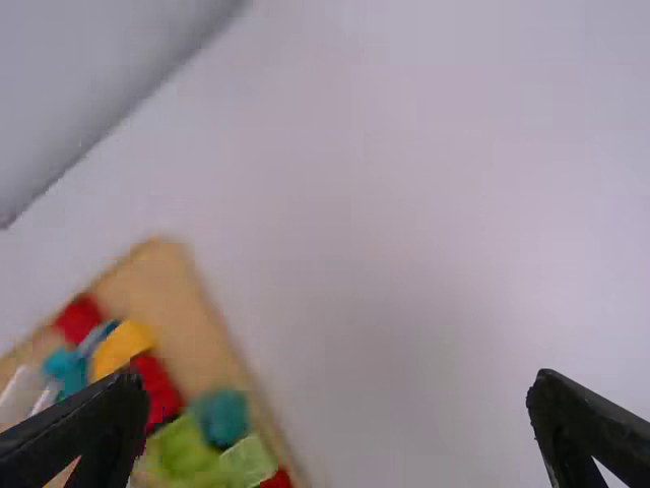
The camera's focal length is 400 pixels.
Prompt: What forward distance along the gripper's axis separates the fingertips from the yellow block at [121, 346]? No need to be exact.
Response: approx. 20 centimetres

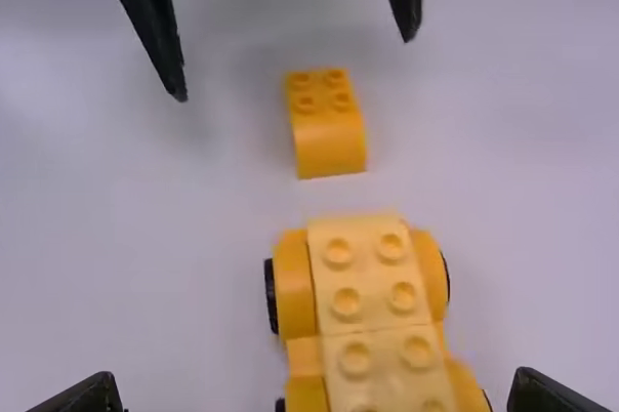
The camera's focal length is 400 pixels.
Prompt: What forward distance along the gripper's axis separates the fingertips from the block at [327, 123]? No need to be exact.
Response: approx. 11 centimetres

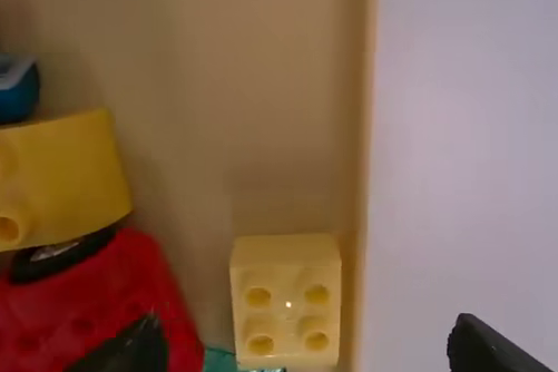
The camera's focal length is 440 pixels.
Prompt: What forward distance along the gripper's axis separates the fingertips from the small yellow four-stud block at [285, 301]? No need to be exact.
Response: approx. 3 centimetres

